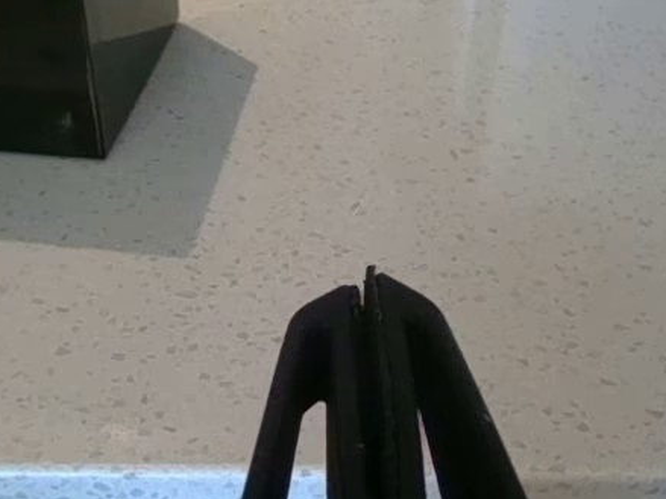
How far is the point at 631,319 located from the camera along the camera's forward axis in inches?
12.40

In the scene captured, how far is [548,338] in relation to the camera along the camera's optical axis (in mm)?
306

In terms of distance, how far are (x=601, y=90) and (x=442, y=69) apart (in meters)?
0.065

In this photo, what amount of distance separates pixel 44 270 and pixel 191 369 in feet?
0.229

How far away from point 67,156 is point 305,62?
11.1cm

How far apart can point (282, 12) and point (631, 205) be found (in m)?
0.190

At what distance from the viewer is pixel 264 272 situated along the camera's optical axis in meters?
0.326

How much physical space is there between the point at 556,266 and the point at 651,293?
3.1cm

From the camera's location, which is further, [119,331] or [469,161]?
[469,161]

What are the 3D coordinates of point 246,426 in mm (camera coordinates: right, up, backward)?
(-26, -51, -278)

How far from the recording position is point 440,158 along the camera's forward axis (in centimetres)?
37.5

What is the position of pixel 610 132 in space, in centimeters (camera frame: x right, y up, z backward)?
(10.6, 4.4, -39.2)

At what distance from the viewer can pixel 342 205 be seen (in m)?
0.354

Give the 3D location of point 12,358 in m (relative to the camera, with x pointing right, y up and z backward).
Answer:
(-0.099, -0.033, -0.295)

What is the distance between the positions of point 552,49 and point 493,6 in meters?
0.043

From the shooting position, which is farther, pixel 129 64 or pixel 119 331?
pixel 129 64

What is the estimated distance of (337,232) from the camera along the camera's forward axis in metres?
0.342

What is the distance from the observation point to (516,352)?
30.2 centimetres

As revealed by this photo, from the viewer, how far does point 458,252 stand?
336 millimetres

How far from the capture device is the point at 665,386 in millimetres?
295
